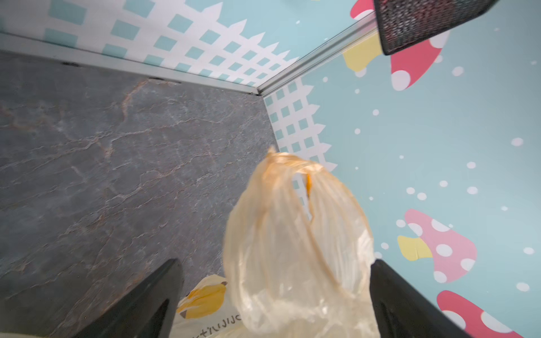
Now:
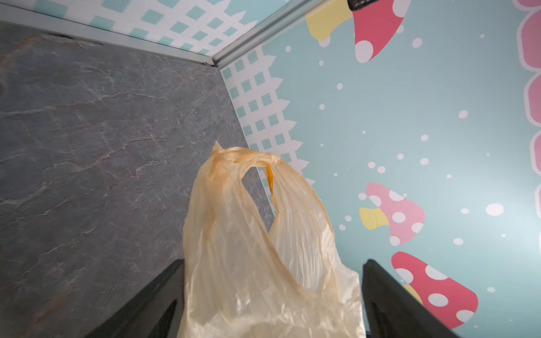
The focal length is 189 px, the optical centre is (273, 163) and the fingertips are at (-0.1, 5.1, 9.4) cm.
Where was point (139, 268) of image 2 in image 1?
[193, 262]
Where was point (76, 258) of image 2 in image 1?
[153, 245]
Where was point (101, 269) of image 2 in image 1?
[168, 258]
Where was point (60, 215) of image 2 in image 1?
[147, 209]
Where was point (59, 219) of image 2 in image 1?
[146, 213]
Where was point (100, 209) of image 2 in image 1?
[171, 209]
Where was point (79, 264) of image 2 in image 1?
[154, 250]
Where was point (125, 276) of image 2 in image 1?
[183, 266]
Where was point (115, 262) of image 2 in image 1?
[177, 254]
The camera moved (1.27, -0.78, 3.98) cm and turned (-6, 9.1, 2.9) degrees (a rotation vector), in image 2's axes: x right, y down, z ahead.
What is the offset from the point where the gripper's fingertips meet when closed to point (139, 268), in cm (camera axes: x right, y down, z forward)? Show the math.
Match in image 1: (193, 262)
Lens distortion: small
With the camera's turn undone = (193, 262) rotated by (6, -9.1, -2.9) degrees = (165, 249)
Shift in x = 165 - 139 = 26 px
Pixels from centre = 165 - 273 = -108 px
Depth = (focal length * move right - pixels from centre * move ahead) / shift = (189 * 1.27 - (-108) * 3.98) / 26 = (240.03 - (-429.84)) / 26 = 669.87 / 26 = 25.8 cm
Right of the camera ≈ -18.4 cm
Down from the camera ≈ 13.4 cm
Offset = (right, down, depth) - fingertips = (-18.4, 13.4, 25.8) - (-0.1, 5.1, 9.4) = (-18.3, 8.3, 16.4) cm
Between the fingers? no
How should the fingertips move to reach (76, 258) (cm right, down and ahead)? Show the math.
Match in image 1: (153, 245)
Lens distortion: small
With the camera's turn undone = (153, 245) rotated by (6, -9.1, -2.9) degrees = (117, 238)
Shift in x = 117 - 76 = 41 px
Pixels from centre = 117 - 273 = -156 px
Depth = (focal length * move right - pixels from centre * move ahead) / shift = (189 * 1.27 - (-156) * 3.98) / 41 = (240.03 - (-620.88)) / 41 = 860.91 / 41 = 21.0 cm
Right of the camera ≈ -22.0 cm
Down from the camera ≈ 9.9 cm
Offset = (right, down, depth) - fingertips = (-22.0, 9.9, 21.0) - (-0.1, 5.1, 9.4) = (-21.9, 4.8, 11.6) cm
Between the fingers? no
